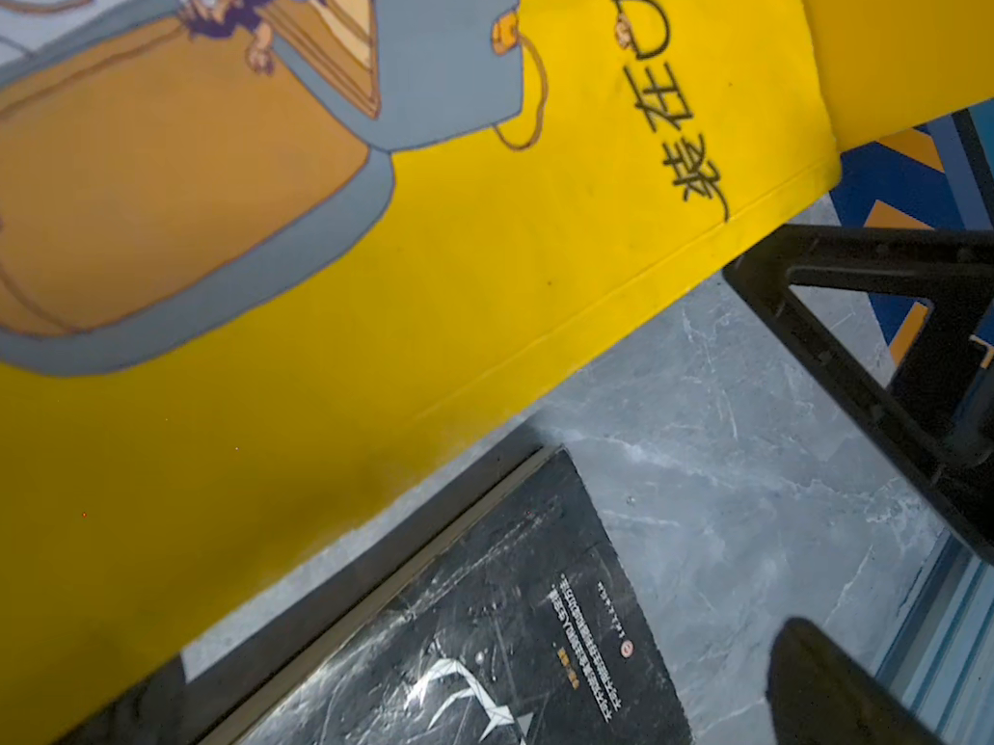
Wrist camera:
Would the NumPy slice img[:, :img.shape[1] // 2] include the yellow cartoon book @ (180,122)?
Yes.
Were the two exactly the same model, which would appear bigger in this gripper's view, the black book @ (431,722) or the yellow cartoon book @ (180,122)?
The yellow cartoon book.
If this image were shown on a transparent display and viewed from its back, is the yellow cartoon book @ (180,122) to the right or left of the black book @ (431,722)?
Right.
If the yellow cartoon book @ (180,122) and the black book @ (431,722) were slid sideways until both sat on one line of sight from the camera, which would block the view of the other, the black book @ (431,722) or the yellow cartoon book @ (180,122)?
The yellow cartoon book.
